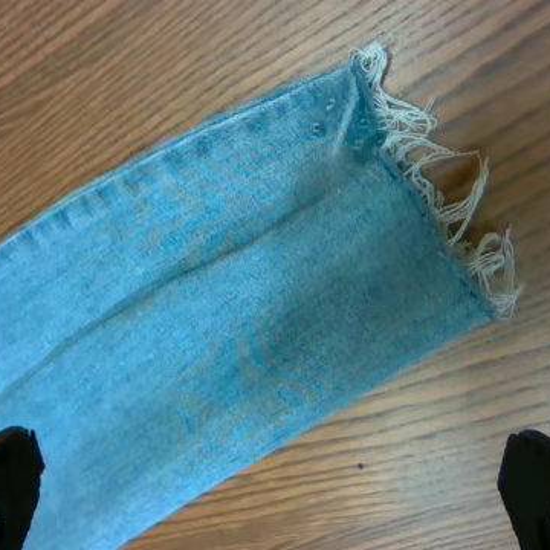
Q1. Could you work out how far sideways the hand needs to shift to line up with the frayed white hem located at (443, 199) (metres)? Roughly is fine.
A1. Just about 0.07 metres right.

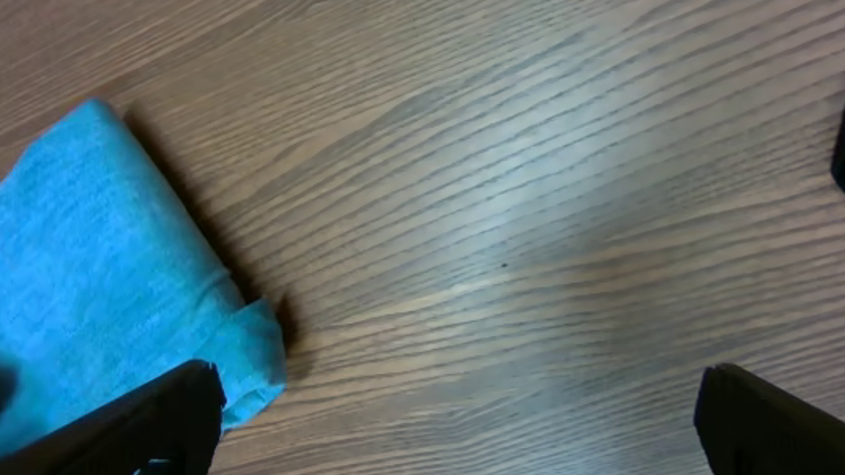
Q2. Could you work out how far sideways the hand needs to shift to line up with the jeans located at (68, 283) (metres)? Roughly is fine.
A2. Just about 0.25 metres left.

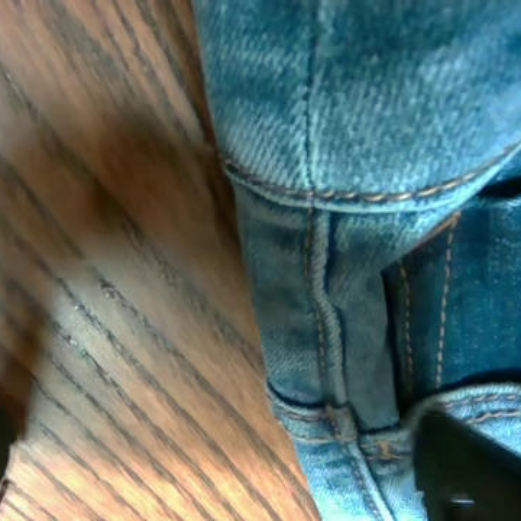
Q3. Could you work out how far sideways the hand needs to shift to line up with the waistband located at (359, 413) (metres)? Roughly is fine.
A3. Just about 0.03 metres right.

